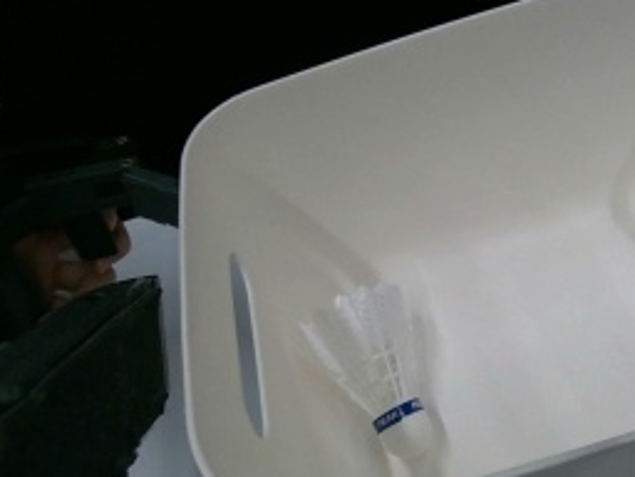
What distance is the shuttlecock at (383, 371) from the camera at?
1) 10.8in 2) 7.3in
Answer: 1
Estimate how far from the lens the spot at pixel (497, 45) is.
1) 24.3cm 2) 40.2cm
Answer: 1
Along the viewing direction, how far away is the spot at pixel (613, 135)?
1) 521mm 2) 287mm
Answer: 2
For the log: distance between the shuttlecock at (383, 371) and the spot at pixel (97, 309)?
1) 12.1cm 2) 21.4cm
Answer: 2
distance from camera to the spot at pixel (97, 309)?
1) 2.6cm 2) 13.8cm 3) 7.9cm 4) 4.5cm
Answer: 3
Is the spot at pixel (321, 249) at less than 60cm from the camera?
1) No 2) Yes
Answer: 2
